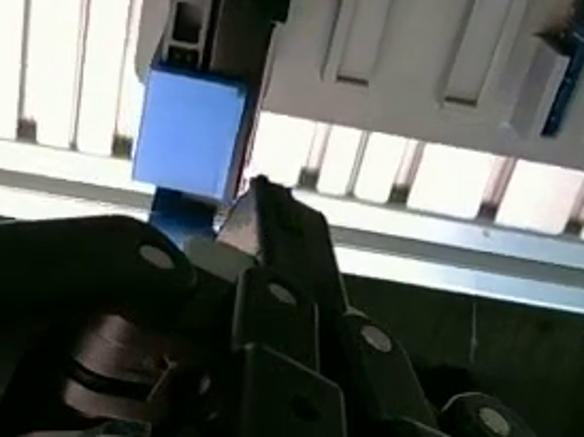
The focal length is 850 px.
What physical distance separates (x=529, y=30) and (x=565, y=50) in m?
0.018

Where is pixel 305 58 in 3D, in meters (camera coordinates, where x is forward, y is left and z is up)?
(0.331, -0.005, 0.060)

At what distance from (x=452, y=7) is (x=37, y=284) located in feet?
0.855

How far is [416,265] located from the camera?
383 millimetres

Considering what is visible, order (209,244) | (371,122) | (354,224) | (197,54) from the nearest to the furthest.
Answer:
1. (209,244)
2. (197,54)
3. (371,122)
4. (354,224)

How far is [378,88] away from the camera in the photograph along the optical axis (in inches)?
13.29

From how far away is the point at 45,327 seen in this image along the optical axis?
0.318 feet

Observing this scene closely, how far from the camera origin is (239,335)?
0.105 m

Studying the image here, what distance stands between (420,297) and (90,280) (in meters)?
1.268

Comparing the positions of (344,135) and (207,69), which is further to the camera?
(344,135)

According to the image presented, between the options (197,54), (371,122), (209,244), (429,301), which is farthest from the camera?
(429,301)

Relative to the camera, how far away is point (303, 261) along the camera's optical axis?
0.459 ft

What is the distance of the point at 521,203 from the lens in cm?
37.3

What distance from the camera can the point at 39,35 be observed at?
33.1 cm

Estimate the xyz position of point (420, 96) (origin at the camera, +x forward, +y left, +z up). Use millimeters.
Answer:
(340, -50, 47)

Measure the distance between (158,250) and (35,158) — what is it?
25.6cm

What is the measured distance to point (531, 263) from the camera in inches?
15.39

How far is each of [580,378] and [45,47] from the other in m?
1.282

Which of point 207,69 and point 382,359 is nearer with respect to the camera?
point 382,359

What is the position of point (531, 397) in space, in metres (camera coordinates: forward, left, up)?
(1.442, -0.404, -0.304)

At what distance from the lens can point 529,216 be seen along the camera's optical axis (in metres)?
0.376

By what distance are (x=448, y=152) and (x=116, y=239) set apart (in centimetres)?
26.6

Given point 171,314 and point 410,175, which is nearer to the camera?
point 171,314
